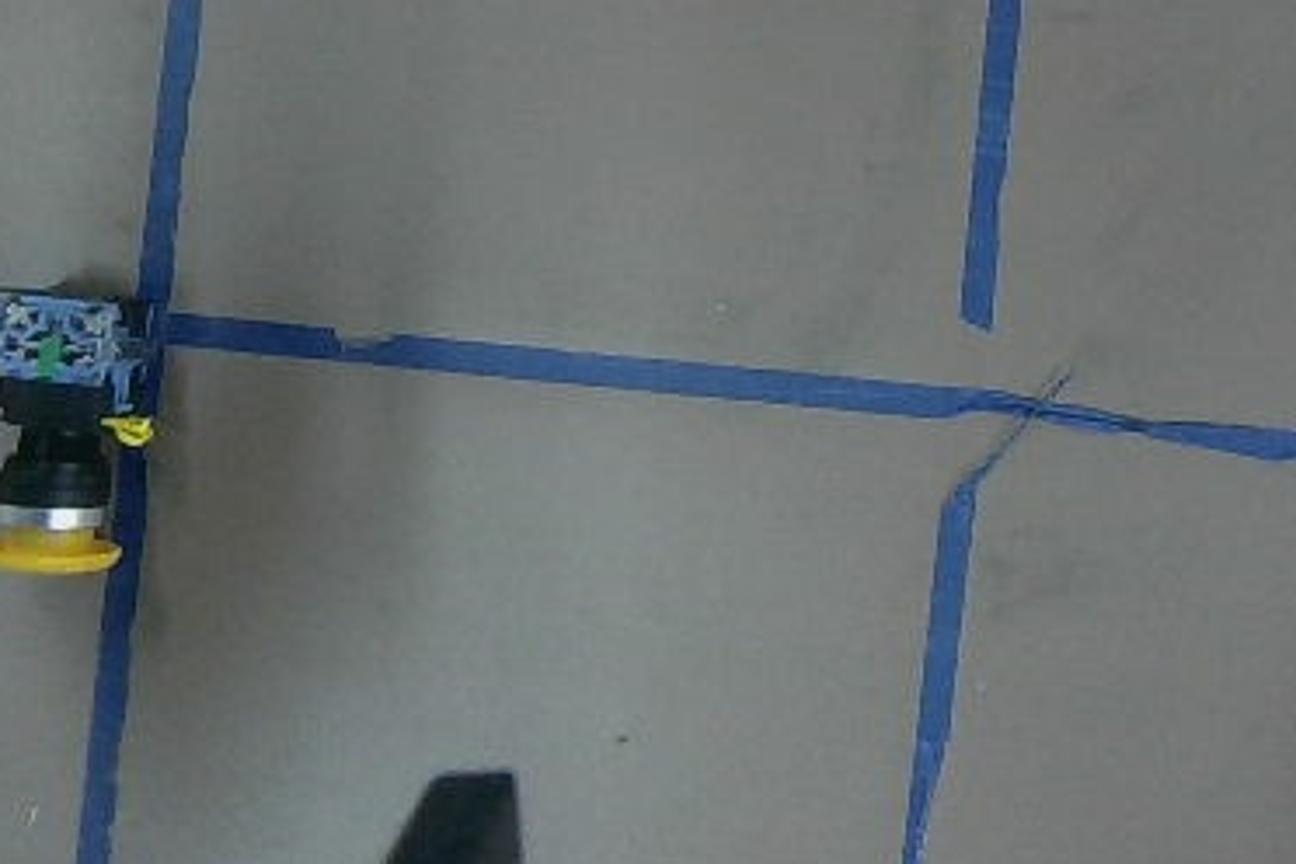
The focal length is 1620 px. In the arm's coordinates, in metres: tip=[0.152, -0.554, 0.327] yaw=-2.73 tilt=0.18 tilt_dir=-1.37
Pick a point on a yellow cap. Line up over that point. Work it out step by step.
Yellow cap: pixel (19, 545)
Going straight down, the gripper lands at: (888, 472)
Gap right in the picture ≈ -0.241 m
Gap up in the picture ≈ -0.013 m
Picture right, in the arm's axes = (cos(yaw), sin(yaw)) = (cos(-2.73), sin(-2.73)) = (-0.916, -0.400)
Picture up, in the arm's axes = (-sin(yaw), cos(yaw)) = (0.400, -0.916)
Move = gap right × picture right + gap up × picture up = -0.241 × (-0.916, -0.400) + (-0.013) × (0.400, -0.916) = (0.216, 0.108) m
Goal = tip + move = (0.152, -0.554) + (0.216, 0.108) = (0.368, -0.446) m
Distance to move = √(0.216² + 0.108²) = 0.241 m
Lined up to begin with (within 0.02 m)? 0.241 ≥ 0.02, so no
